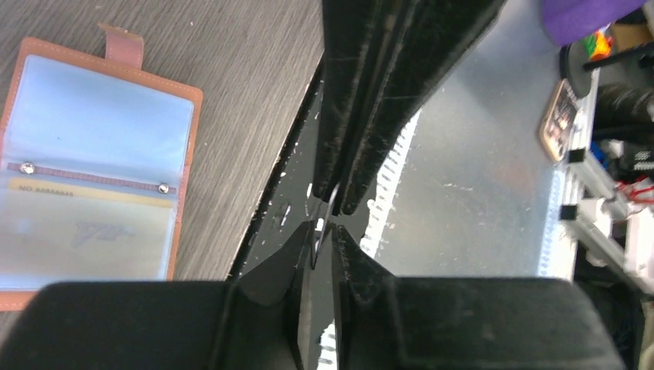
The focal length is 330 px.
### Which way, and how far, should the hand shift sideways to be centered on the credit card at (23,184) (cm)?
17.1 cm to the left

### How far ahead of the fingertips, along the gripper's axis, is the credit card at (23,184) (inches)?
about 1.6 in

